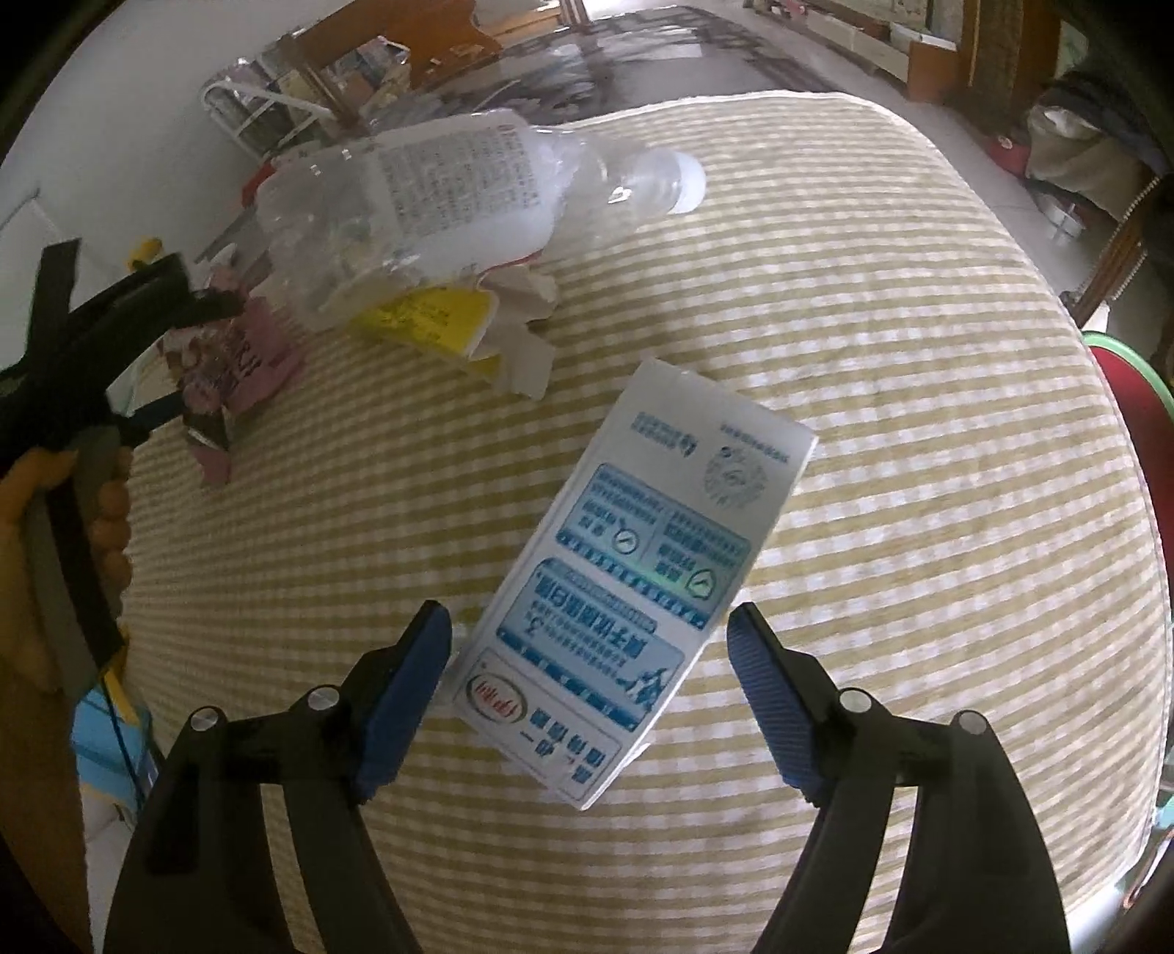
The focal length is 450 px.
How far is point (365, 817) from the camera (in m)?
0.138
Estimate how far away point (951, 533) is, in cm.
11.2
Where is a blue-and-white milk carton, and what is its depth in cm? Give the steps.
Location: (638, 579)
Edges: (539, 523), (714, 633)
Span in pixels = √((714 - 539)² + (633 - 523)²) = 207 px
Real span ≈ 4.9 cm
Depth = focal length × real span / span in pixels = 450 × 4.9 / 207 = 10.7 cm
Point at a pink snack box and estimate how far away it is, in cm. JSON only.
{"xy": [235, 366], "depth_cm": 20.3}
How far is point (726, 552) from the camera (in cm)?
9.7
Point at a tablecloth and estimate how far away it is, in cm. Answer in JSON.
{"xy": [916, 366], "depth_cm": 12.9}
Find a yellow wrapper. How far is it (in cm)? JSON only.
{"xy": [434, 323], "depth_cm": 15.5}
